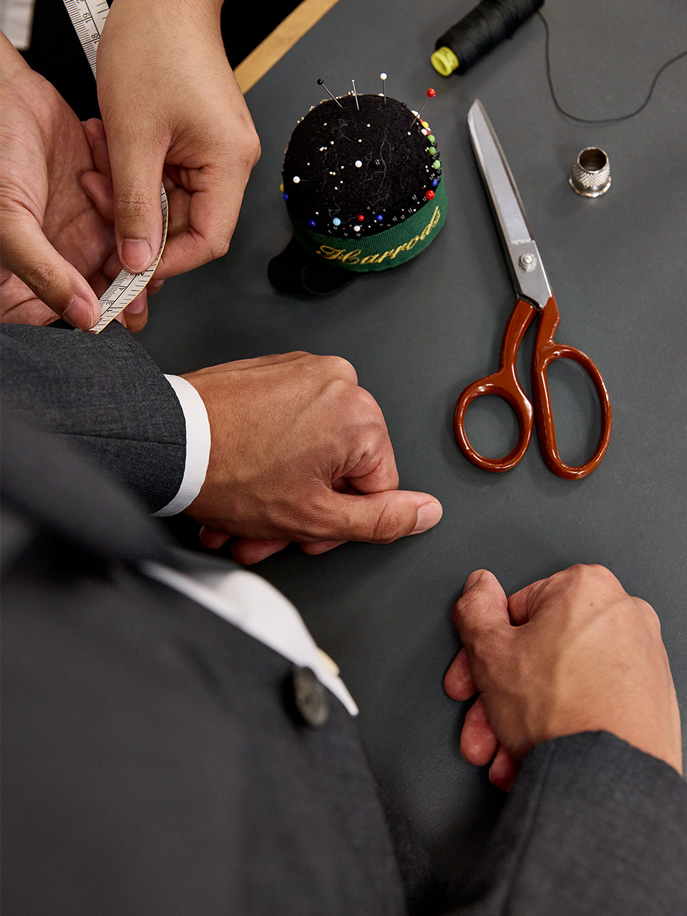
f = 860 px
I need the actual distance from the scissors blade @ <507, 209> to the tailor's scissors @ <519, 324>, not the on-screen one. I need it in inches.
about 2.9 inches
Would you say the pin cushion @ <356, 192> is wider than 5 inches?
no
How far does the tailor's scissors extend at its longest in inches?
about 8.4 inches
